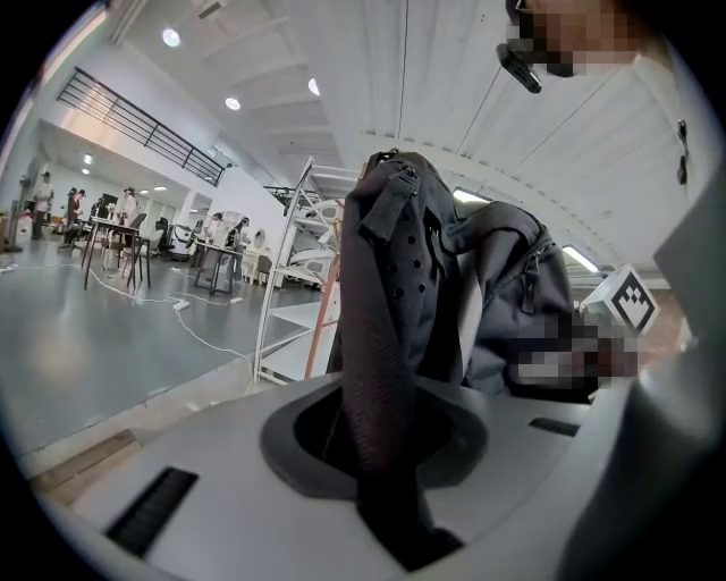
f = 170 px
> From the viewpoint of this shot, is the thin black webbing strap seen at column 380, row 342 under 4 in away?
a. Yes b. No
a
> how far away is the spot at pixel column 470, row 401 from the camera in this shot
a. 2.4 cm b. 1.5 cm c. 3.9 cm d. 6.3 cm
d
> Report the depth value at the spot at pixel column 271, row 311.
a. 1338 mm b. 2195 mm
a
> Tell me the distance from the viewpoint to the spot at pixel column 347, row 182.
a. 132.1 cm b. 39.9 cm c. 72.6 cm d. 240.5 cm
a
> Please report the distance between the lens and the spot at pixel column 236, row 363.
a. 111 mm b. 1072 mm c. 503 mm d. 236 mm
b
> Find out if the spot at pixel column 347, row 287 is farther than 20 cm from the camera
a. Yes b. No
b
